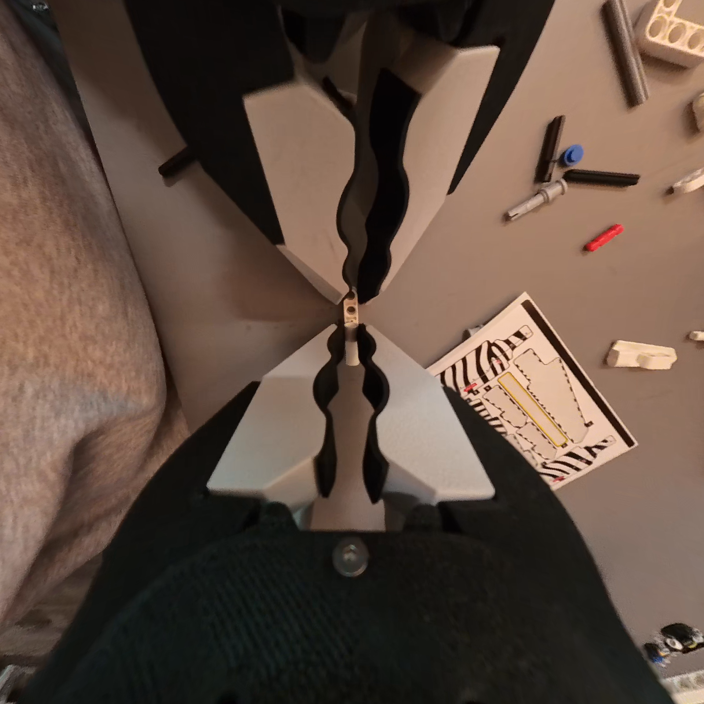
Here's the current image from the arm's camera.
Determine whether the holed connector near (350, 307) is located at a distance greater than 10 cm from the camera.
yes
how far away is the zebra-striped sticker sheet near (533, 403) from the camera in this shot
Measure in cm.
18.3 cm
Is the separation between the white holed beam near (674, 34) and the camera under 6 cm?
no
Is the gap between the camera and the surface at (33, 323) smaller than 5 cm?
no
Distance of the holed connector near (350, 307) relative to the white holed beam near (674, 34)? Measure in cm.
16.3 cm
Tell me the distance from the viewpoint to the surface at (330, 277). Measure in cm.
11.6 cm
